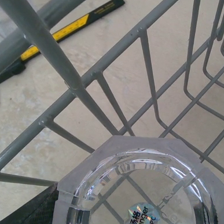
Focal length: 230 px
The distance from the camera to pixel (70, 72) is 0.071 metres.
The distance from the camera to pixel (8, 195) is 0.254 metres.
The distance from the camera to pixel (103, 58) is 0.100 metres.
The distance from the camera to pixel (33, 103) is 0.298 metres.
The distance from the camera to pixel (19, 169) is 0.266 metres.
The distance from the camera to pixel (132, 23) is 0.312 metres.
